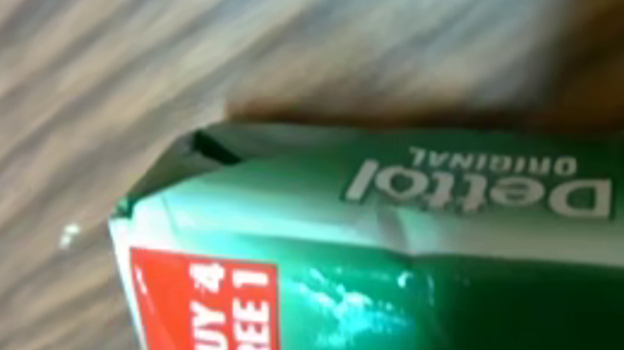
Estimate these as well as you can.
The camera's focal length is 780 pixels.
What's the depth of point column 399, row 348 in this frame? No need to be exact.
6 centimeters
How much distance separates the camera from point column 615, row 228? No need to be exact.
5 centimeters
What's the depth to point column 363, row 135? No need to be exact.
7 centimeters
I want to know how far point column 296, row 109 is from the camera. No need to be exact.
8 centimeters
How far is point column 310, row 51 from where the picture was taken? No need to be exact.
8 centimeters
